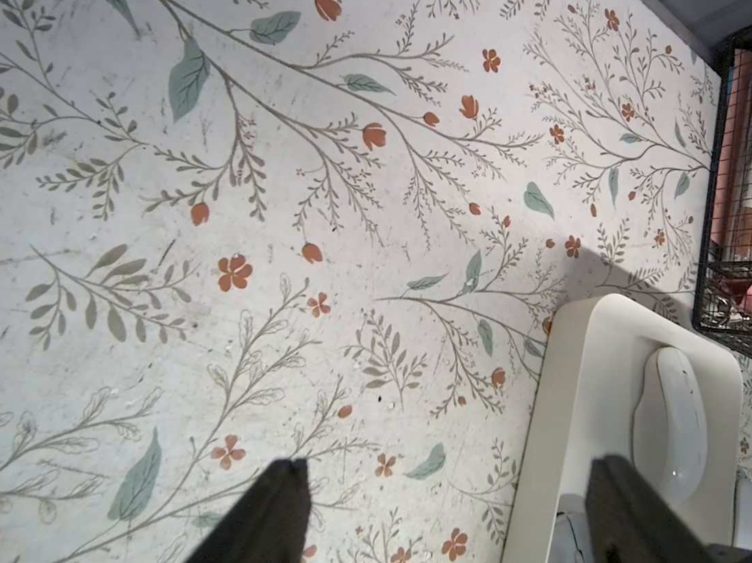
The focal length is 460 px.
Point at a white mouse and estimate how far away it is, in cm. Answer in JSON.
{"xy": [668, 414], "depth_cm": 34.9}
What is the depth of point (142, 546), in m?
0.201
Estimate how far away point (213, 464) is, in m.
0.218
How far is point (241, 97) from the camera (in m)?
0.241
